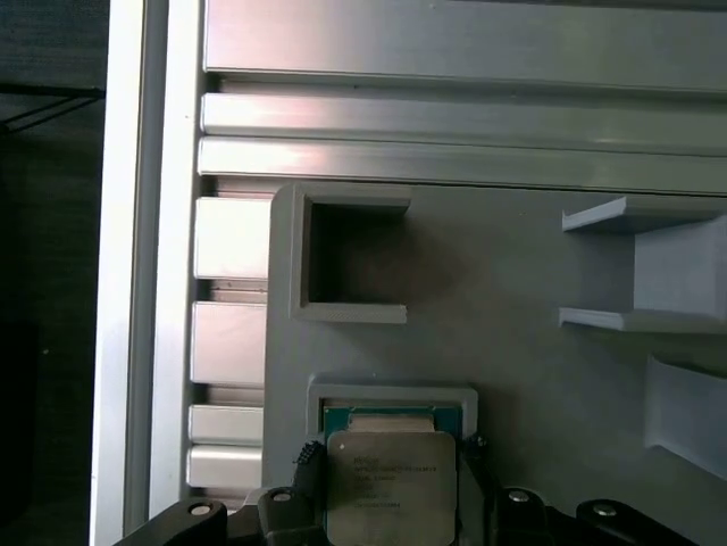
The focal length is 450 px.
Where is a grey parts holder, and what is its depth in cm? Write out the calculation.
Pixel: (677, 287)
Edge pixels: (643, 331), (646, 197)
Size in the image = √((646 − 643)² + (331 − 197)²) = 134 px
Physical size ≈ 3.9 cm
Distance from the camera = focal length × physical size ÷ size in the image = 450 × 3.9 ÷ 134 = 13.1 cm
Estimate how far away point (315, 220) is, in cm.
13.7
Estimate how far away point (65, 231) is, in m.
1.018
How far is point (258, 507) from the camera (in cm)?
10.6
